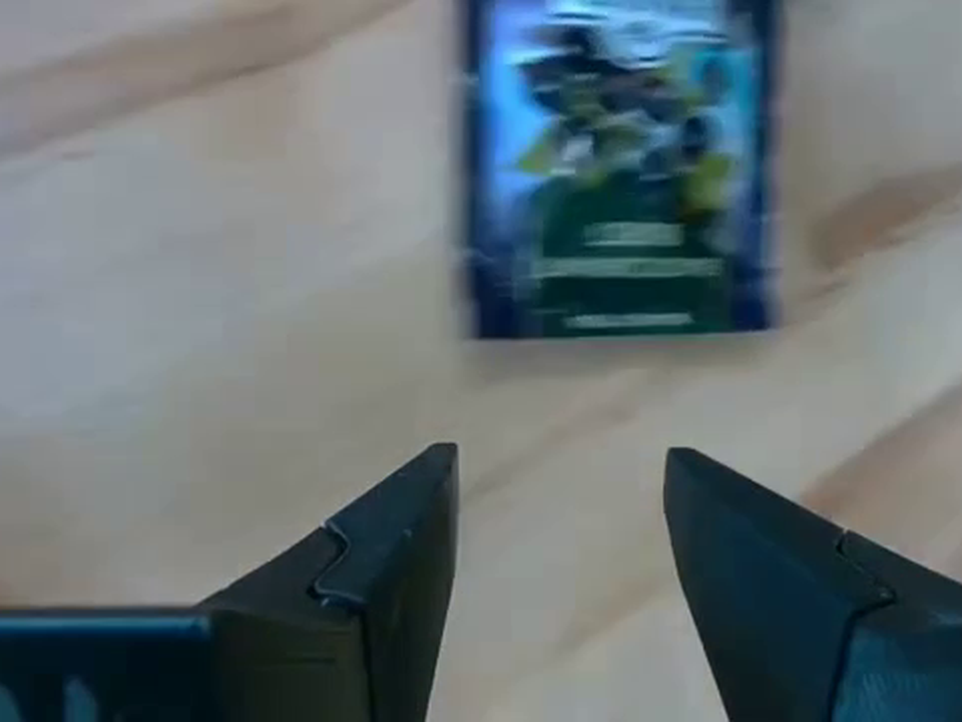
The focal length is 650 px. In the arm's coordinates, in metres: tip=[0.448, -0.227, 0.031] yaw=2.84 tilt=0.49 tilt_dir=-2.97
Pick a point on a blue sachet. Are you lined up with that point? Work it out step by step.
Blue sachet: pixel (620, 171)
Where the gripper would land: (530, 454)
Gap right in the image ≈ 0.015 m
Gap up in the image ≈ 0.053 m
Image right, in the arm's axes = (cos(yaw), sin(yaw)) = (cos(2.84), sin(2.84)) = (-0.955, 0.297)
Image up, in the arm's axes = (-sin(yaw), cos(yaw)) = (-0.297, -0.955)
Move = gap right × image right + gap up × image up = 0.015 × (-0.955, 0.297) + 0.053 × (-0.297, -0.955) = (-0.030, -0.046) m
Target = tip + move = (0.448, -0.227) + (-0.030, -0.046) = (0.418, -0.273) m
Distance to move = √((-0.030)² + (-0.046)²) = 0.055 m
Lined up (within 0.02 m)? 0.055 ≥ 0.02, so no
